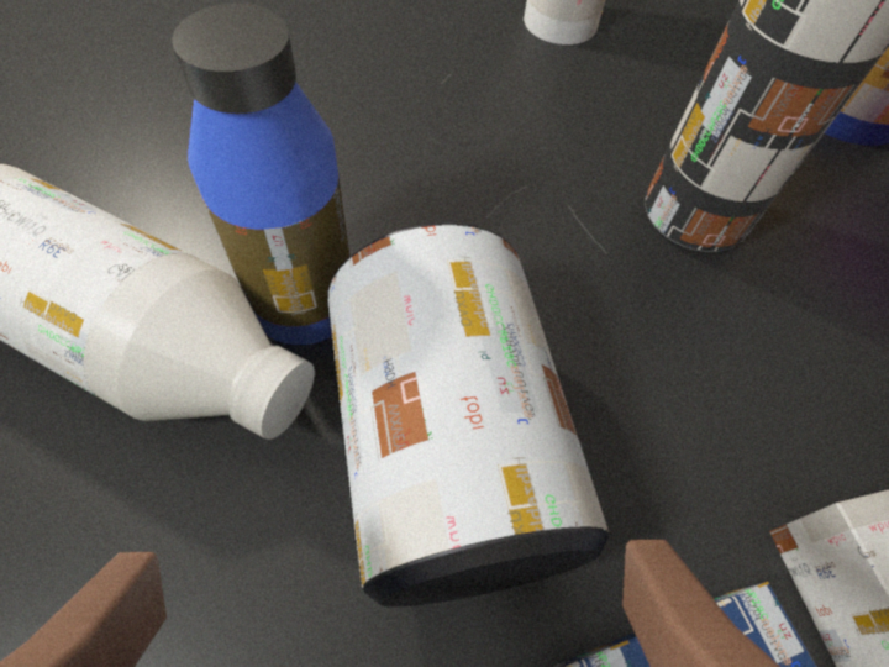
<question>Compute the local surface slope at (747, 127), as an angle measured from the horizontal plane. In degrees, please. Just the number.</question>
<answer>90</answer>
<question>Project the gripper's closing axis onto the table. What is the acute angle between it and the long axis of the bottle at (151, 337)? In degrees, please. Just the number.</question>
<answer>29</answer>
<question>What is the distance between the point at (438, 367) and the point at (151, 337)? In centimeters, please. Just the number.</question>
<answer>9</answer>
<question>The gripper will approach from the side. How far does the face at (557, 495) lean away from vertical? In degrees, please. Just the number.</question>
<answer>62</answer>
